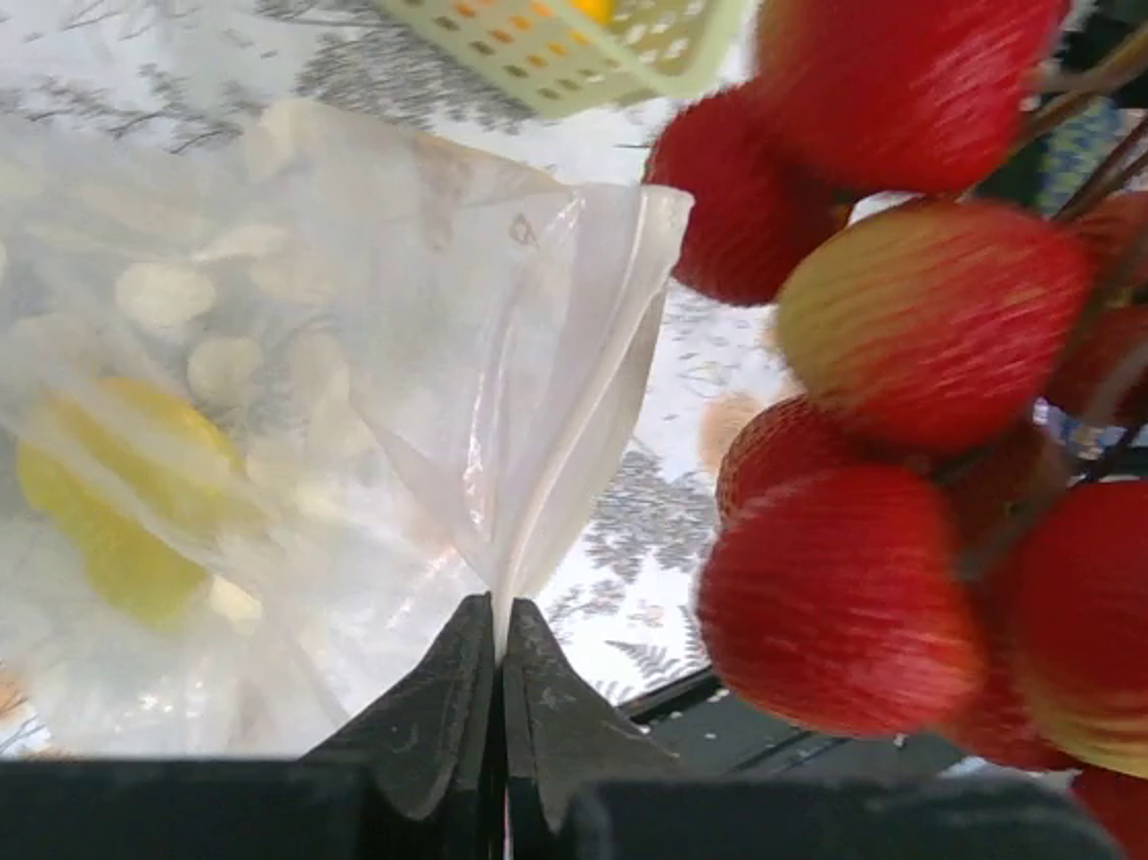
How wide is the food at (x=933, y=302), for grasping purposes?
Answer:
0.035 m
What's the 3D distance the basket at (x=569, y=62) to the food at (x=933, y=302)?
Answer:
0.218 m
